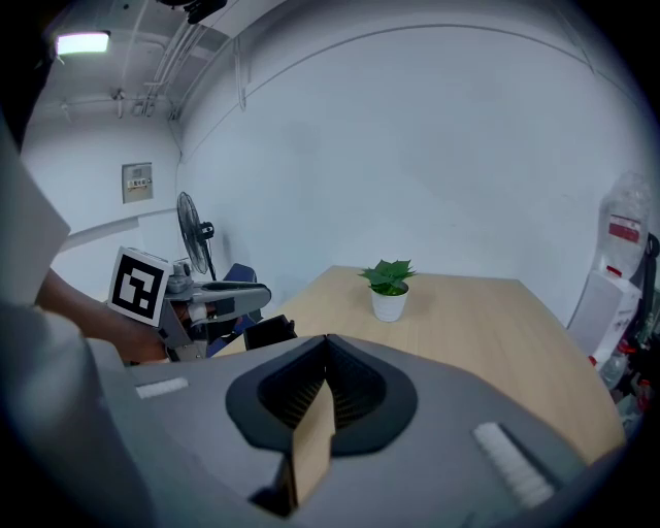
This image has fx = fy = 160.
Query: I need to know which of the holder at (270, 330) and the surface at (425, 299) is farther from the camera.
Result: surface at (425, 299)
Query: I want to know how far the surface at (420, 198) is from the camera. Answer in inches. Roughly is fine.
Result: 25
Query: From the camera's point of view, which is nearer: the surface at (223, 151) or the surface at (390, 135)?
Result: surface at (390, 135)
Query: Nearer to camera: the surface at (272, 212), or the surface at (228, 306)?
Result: surface at (228, 306)
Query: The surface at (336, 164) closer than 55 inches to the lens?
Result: Yes
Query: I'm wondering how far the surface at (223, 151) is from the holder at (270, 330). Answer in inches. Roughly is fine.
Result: 68
